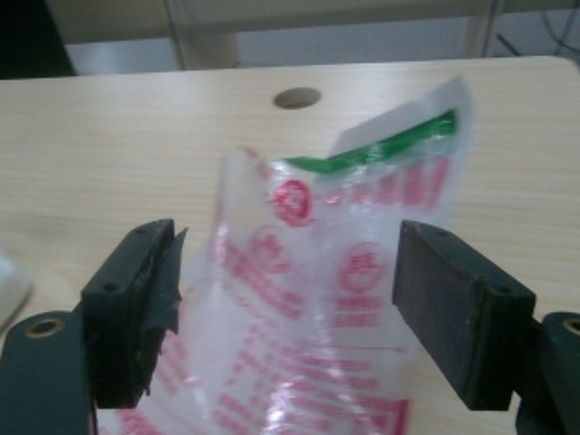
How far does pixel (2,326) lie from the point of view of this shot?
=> about 23.2 cm
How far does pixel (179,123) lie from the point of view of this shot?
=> about 40.7 cm
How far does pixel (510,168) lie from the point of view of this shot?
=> about 30.1 cm
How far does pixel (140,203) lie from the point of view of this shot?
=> about 31.3 cm
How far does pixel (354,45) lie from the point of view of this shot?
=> about 211.3 cm
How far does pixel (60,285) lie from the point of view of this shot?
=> about 25.5 cm
